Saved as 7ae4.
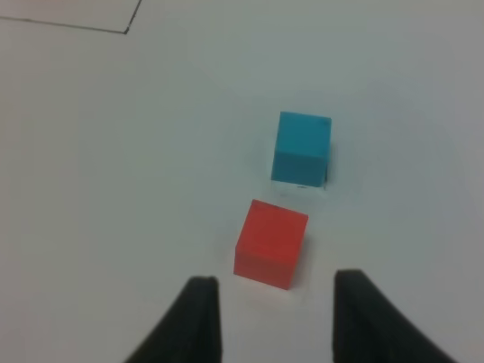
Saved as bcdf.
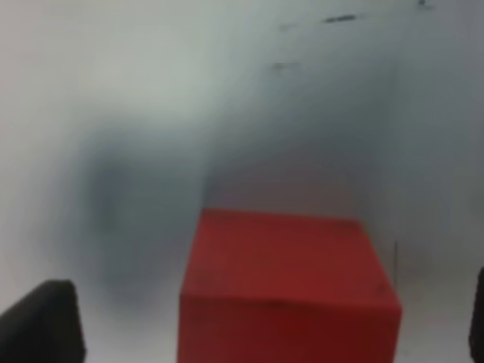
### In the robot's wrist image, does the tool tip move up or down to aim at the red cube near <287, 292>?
Up, in the image.

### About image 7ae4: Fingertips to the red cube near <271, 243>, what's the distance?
24.4 cm.

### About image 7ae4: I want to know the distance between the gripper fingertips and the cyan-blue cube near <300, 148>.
The cyan-blue cube near <300, 148> is 29.4 cm away.

